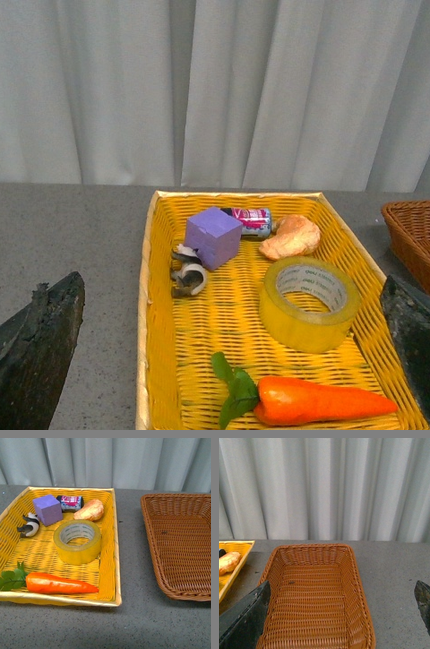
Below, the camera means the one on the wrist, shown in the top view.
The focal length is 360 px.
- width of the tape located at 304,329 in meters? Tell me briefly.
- A grasp on the tape located at 304,329 requires a jaw opening of about 0.103 metres.
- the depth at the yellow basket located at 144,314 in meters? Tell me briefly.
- The yellow basket located at 144,314 has a depth from the camera of 0.351 metres.
